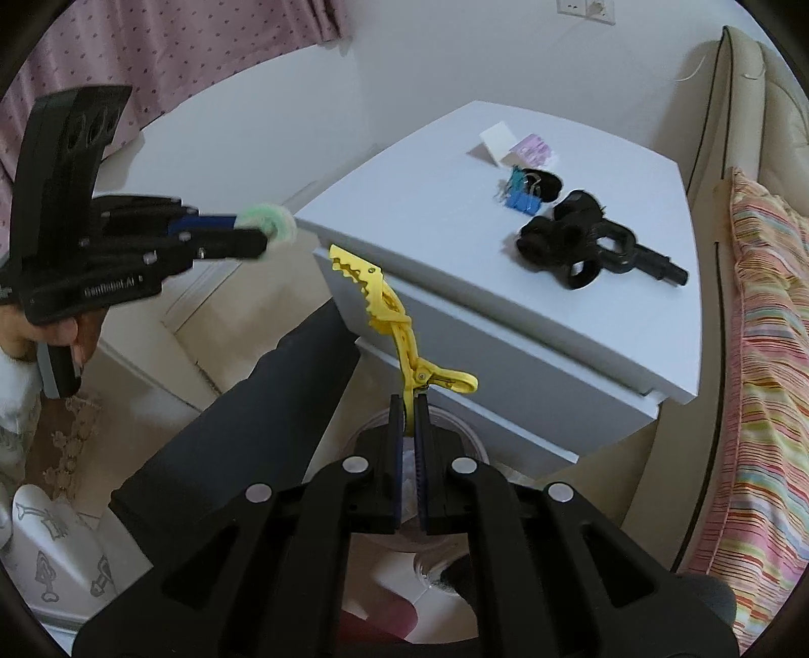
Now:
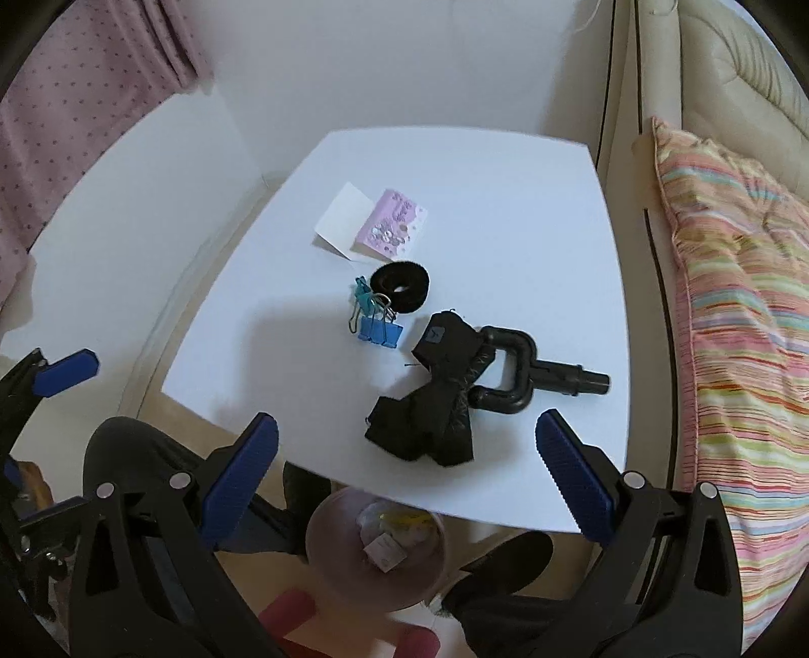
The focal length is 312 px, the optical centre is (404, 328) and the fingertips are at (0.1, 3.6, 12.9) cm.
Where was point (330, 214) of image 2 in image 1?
[488, 135]
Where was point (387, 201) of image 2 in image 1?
[532, 139]
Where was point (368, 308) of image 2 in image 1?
[518, 186]
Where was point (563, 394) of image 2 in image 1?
[652, 277]
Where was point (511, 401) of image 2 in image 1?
[621, 259]
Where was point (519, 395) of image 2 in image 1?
[626, 257]
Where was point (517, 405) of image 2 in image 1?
[624, 264]
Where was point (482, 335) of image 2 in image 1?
[601, 217]
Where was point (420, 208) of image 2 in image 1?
[554, 153]
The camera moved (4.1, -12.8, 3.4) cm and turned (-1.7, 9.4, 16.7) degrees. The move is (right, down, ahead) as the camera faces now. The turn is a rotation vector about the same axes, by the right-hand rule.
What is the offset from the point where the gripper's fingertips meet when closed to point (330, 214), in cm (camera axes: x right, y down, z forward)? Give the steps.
Same point in image 1: (488, 135)
Lens distortion: too large to triangulate
Depth by eye ≈ 22.7 cm
Right of the camera ≈ -5.7 cm
Down from the camera ≈ -8.9 cm
Offset = (right, down, depth) - fingertips = (-5.7, -8.9, 22.7) - (0.1, 3.6, 12.9) = (-5.8, -12.5, 9.8) cm
Between the fingers? no
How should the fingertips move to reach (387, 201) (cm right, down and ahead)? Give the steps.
Same point in image 1: (532, 139)
Lens distortion: too large to triangulate
Depth by eye ≈ 23.2 cm
Right of the camera ≈ -1.4 cm
Down from the camera ≈ -10.0 cm
Offset = (right, down, depth) - fingertips = (-1.4, -10.0, 23.2) - (0.1, 3.6, 12.9) = (-1.5, -13.6, 10.3) cm
Between the fingers? no
